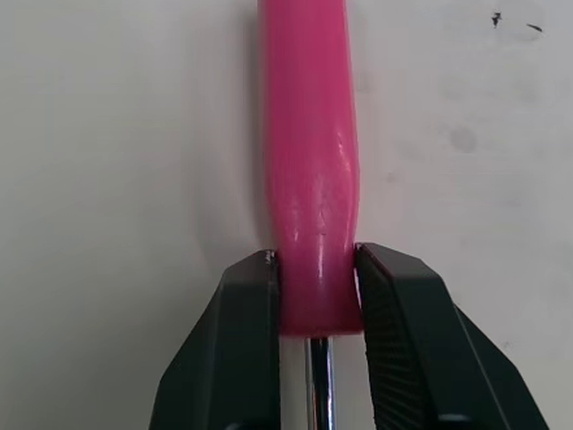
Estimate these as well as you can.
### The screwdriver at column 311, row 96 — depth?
10.1 centimeters.

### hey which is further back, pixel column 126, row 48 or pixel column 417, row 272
Pixel column 126, row 48.

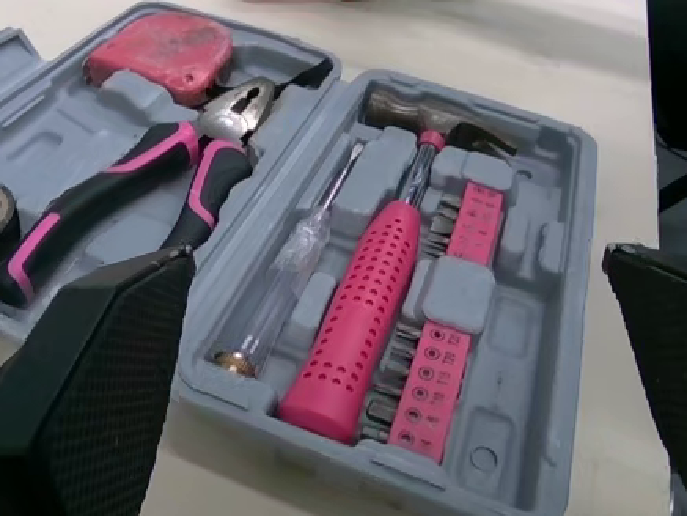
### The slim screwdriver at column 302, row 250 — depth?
22.6 centimeters.

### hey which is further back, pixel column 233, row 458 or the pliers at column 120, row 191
The pliers at column 120, row 191.

